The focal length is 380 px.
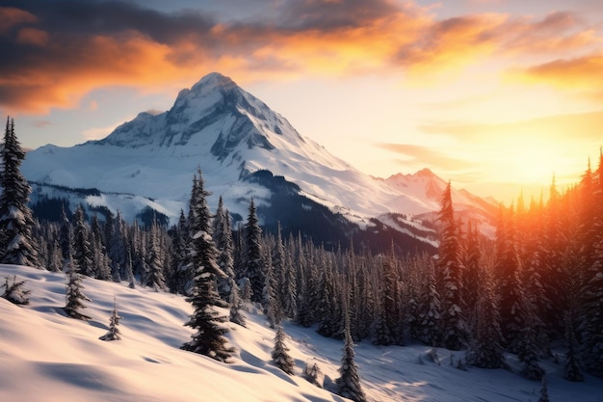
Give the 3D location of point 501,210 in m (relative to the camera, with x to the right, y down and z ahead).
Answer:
(23.19, 1.12, 43.66)

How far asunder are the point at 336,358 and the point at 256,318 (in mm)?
9204

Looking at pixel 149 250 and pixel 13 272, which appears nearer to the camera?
pixel 13 272

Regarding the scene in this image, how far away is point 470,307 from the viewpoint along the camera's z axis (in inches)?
1775

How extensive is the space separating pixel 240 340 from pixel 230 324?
1901 mm

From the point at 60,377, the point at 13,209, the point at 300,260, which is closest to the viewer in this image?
the point at 60,377

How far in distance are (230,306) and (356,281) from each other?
1621 inches

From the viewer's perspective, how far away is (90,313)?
1723 cm

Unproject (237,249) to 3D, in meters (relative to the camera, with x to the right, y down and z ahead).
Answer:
(-10.42, 7.83, 61.22)

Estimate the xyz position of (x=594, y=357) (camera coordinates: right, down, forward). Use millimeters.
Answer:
(23588, 12549, 30266)

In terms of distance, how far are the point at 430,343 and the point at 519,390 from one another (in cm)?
1471

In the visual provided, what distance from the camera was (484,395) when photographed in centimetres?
2723

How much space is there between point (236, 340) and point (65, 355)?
1338 centimetres

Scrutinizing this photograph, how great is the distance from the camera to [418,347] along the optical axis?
4234 cm

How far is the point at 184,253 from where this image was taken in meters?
47.2

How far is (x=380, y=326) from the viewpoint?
48219mm

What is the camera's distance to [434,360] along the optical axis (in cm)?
3503

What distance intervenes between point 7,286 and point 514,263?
4035cm

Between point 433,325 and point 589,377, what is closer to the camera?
point 589,377

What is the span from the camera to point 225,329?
16.8m

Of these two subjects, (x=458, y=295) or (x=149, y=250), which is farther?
(x=149, y=250)

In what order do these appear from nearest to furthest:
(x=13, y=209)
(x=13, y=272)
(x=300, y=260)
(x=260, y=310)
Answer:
1. (x=13, y=272)
2. (x=13, y=209)
3. (x=260, y=310)
4. (x=300, y=260)

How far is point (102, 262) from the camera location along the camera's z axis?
59.7 m
